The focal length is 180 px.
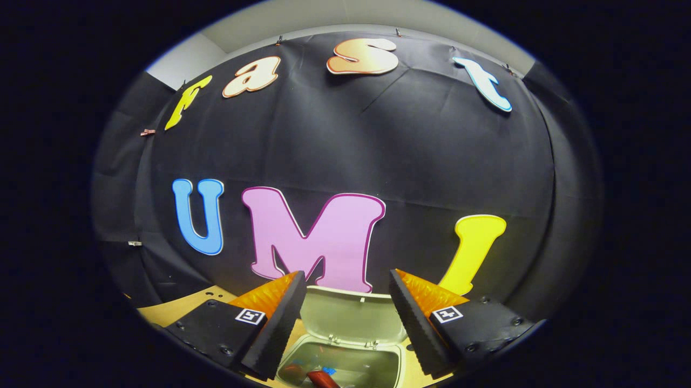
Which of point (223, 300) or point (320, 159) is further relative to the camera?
point (223, 300)

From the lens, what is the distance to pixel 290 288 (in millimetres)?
106

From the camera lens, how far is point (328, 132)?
348 mm

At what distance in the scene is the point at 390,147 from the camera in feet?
1.082

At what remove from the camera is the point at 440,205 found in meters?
0.322

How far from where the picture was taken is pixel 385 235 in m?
0.352

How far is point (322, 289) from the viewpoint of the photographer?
0.649 feet

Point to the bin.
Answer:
(378, 366)

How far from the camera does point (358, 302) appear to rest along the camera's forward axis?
0.188 meters

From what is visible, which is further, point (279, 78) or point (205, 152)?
point (205, 152)

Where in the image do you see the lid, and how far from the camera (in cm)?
(351, 318), 19.7 cm

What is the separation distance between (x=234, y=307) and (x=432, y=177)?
0.372 meters

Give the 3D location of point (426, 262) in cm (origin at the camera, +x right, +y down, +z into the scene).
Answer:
(18.6, 16.4, 34.4)

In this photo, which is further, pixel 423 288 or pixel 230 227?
pixel 230 227

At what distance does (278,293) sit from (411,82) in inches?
19.44

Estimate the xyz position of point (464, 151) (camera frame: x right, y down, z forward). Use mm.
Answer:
(261, -119, 299)

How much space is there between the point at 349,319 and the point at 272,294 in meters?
0.178

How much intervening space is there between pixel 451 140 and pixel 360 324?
429 mm

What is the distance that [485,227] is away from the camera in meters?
0.296
